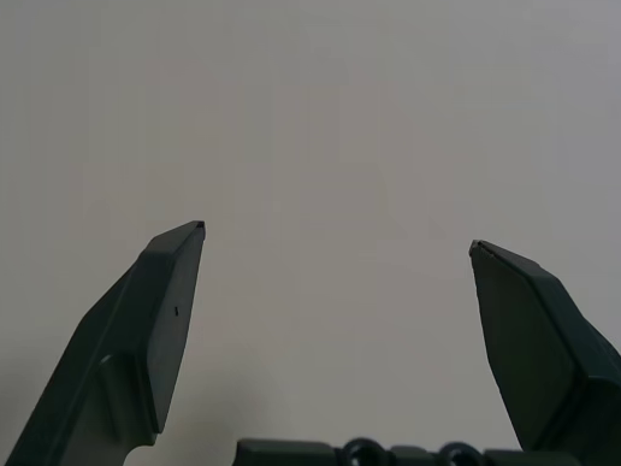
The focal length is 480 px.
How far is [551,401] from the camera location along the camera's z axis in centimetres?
8.6

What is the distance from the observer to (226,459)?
6.81 inches

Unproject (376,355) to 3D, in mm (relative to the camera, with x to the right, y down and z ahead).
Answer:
(27, 51, 197)

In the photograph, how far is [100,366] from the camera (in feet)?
0.240

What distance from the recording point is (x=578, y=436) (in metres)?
0.084

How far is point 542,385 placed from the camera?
9.0 cm

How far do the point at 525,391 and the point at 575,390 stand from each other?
0.016 metres

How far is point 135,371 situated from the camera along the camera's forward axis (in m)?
0.078

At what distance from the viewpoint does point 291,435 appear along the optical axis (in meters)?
0.178

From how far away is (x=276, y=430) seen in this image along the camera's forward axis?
0.585ft

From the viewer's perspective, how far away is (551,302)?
93mm

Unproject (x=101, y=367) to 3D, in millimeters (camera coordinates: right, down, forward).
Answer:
(-33, 21, 74)

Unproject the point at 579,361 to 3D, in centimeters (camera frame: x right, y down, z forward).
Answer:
(4.5, 2.2, 8.1)
